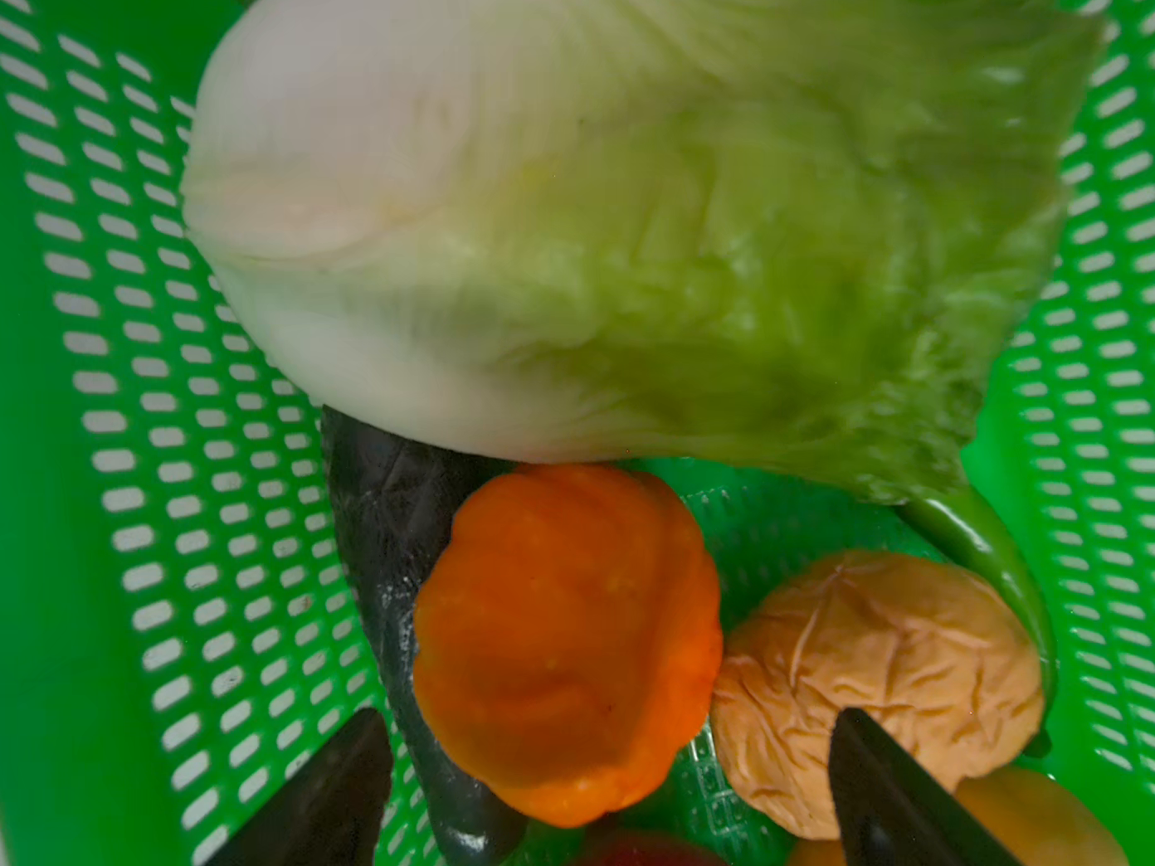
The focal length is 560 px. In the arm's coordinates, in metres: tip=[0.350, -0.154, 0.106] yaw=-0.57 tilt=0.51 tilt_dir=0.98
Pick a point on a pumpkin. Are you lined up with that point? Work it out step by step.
Pumpkin: at (563, 655)
Going straight down, the gripper lands at: (600, 690)
Error right in the image ~ -0.008 m
Error up in the image ~ 0.007 m
Image right, in the arm's axes = (cos(yaw), sin(yaw)) = (cos(-0.57), sin(-0.57)) = (0.842, -0.540)
Image up, in the arm's axes = (-sin(yaw), cos(yaw)) = (0.540, 0.842)
Move = error right * image right + error up * image up = -0.008 * (0.842, -0.540) + 0.007 * (0.540, 0.842) = (-0.003, 0.010) m
Goal = tip + move = (0.350, -0.154) + (-0.003, 0.010) = (0.347, -0.144) m
Length of the move = sqrt((-0.003)**2 + 0.010**2) = 0.010 m
Lined up (within 0.02 m)? 0.010 < 0.02, so yes
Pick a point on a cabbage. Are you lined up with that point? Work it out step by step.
Cabbage: at (626, 240)
Going straight down, the gripper lands at: (600, 690)
Error right in the image ~ 0.004 m
Error up in the image ~ 0.079 m
Image right, in the arm's axes = (cos(yaw), sin(yaw)) = (cos(-0.57), sin(-0.57)) = (0.842, -0.540)
Image up, in the arm's axes = (-sin(yaw), cos(yaw)) = (0.540, 0.842)
Move = error right * image right + error up * image up = 0.004 * (0.842, -0.540) + 0.079 * (0.540, 0.842) = (0.046, 0.064) m
Goal = tip + move = (0.350, -0.154) + (0.046, 0.064) = (0.396, -0.090) m
Length of the move = sqrt(0.046**2 + 0.064**2) = 0.079 m
Lined up (within 0.02 m)? 0.079 >= 0.02, so no
